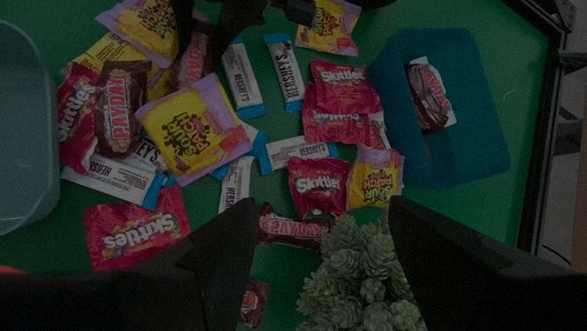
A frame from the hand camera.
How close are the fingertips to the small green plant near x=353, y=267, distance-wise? 134 mm.
